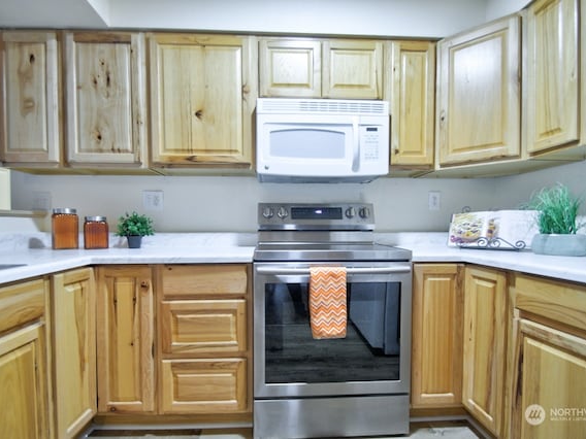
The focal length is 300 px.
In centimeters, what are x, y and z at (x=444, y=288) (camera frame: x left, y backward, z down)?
(-72, -141, 32)

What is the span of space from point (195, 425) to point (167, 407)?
18 cm

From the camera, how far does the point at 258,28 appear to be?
164 cm

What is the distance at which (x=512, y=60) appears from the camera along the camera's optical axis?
1.44 meters

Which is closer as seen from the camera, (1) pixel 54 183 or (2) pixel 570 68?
(2) pixel 570 68

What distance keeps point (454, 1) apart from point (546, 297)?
5.50 feet

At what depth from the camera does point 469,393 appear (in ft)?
4.47

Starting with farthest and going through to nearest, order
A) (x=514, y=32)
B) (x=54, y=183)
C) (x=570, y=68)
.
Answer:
(x=54, y=183) → (x=514, y=32) → (x=570, y=68)

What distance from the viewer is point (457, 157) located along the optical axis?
162 cm

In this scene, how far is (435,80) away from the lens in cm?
167

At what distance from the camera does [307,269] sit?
1337 mm

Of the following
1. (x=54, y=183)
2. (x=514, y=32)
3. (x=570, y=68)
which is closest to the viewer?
(x=570, y=68)

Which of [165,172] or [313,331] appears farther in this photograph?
[165,172]

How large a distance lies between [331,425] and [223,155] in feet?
4.71

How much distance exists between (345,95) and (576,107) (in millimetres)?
991

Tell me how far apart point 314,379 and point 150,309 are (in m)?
0.81

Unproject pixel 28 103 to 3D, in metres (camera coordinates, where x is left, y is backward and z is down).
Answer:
(1.36, -1.56, -0.60)

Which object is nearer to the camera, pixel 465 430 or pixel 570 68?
pixel 570 68

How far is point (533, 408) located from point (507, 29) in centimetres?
166

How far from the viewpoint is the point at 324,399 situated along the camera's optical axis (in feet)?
4.55

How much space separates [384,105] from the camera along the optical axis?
1620 mm

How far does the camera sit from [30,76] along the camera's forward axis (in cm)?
156

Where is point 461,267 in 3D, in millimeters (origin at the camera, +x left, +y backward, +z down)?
(-798, -1412, 227)
